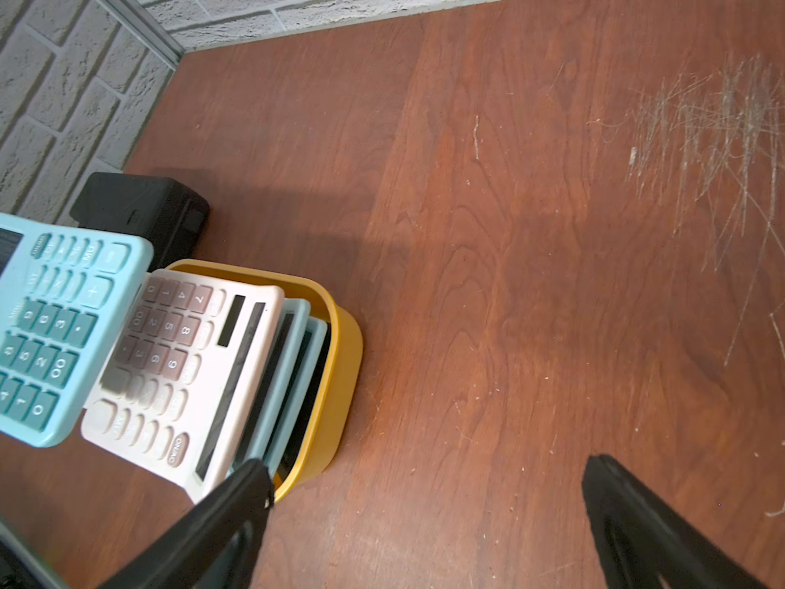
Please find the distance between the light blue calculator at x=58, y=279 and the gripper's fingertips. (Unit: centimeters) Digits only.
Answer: 28.0
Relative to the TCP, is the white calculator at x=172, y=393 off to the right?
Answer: No
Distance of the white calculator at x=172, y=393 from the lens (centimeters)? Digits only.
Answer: 21.7
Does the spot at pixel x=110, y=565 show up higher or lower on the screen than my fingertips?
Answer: Lower
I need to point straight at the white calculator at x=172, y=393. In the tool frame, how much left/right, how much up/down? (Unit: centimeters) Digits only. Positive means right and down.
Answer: -17.0, 6.7
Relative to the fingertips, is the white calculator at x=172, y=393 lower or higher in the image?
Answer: Higher
